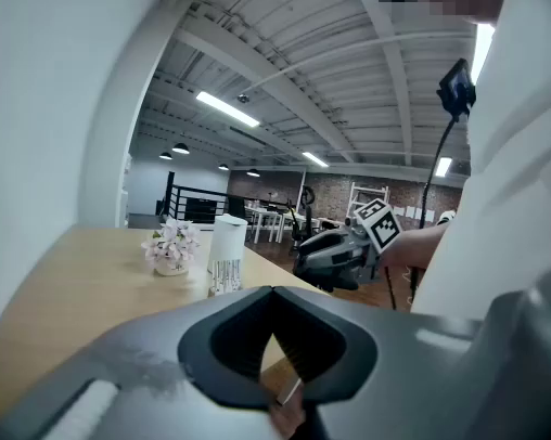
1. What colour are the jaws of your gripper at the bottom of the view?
The gripper's jaws are black.
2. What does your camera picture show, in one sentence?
It shows a wooden tabletop with a few items on it in an open, industrial-style room, with a person standing close by on the right.
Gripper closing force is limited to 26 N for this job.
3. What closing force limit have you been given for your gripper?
26 N
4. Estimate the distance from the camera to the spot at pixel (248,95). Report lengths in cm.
252 cm.
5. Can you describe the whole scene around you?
I'm at a light wooden table that holds a small pot of pale flowers and a white container. To the right, a person in a white top has a hand-held gripper with a black-and-white marker on it. Behind them is a large open room with a brick wall, desks and ceiling lights.
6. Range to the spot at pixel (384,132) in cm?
286 cm.
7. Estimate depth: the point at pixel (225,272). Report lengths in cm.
46 cm.
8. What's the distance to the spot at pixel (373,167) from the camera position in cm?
418 cm.
